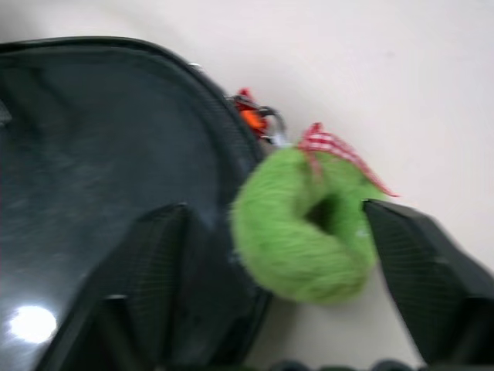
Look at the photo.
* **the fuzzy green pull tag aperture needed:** 2 inches
